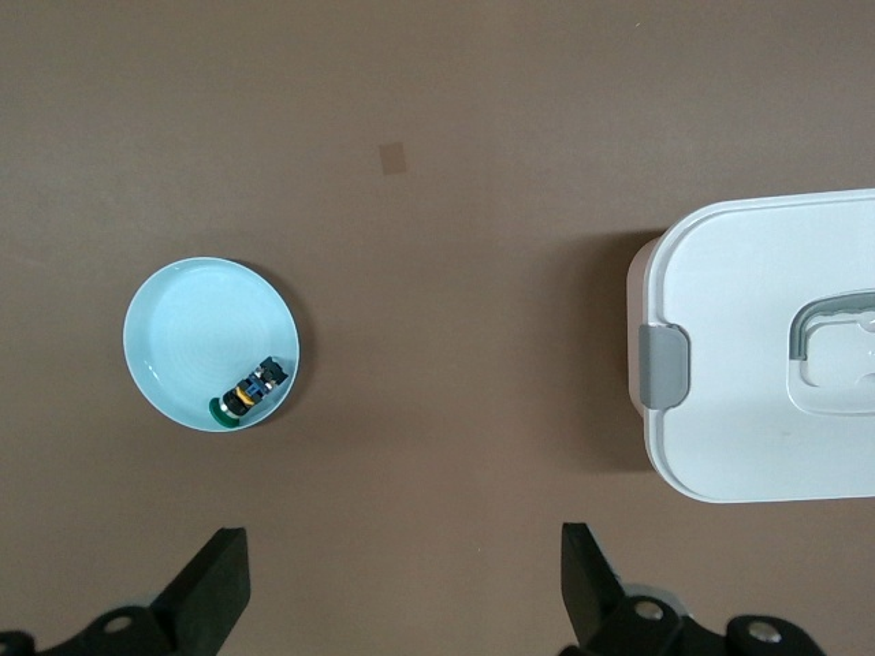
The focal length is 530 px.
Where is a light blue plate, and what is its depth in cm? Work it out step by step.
Pixel: (205, 320)
Endpoints: (125, 344), (298, 344)
Apparent size = 298 - 125 = 173 px
Real size ≈ 18.8 cm
Depth = focal length × real size / apparent size = 530 × 18.8 / 173 = 57.6 cm
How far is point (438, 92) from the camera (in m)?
0.517
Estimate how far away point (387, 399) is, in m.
0.571
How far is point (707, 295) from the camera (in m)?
0.395
